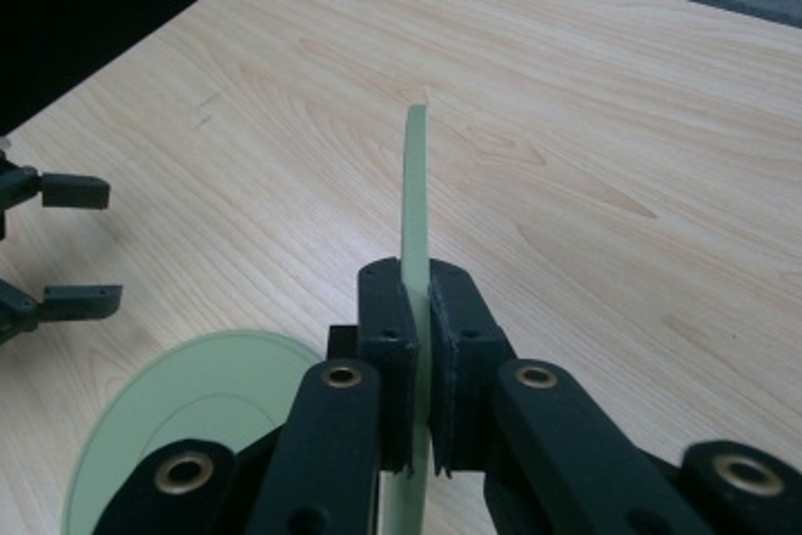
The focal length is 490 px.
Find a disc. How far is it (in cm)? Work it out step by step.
Position in the image: (212, 393)
Endpoints: (74, 472), (304, 345)
Span in pixels = √((304 − 74)² + (472 − 345)²) = 263 px
True span ≈ 14.0 cm
Distance = focal length × true span / span in pixels = 490 × 14.0 / 263 = 26.1 cm
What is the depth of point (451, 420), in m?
0.080
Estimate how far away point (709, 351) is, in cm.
23.1
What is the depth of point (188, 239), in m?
0.339
